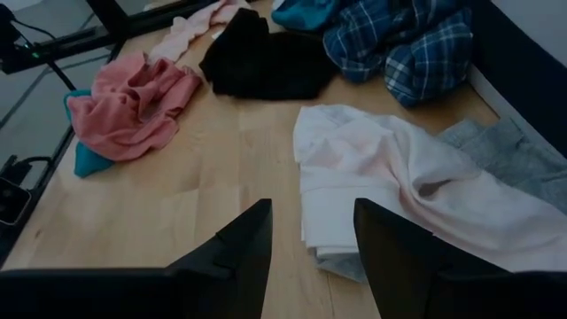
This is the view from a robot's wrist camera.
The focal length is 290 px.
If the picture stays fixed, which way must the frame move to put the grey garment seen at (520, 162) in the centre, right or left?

right

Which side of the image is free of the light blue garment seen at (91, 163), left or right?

right

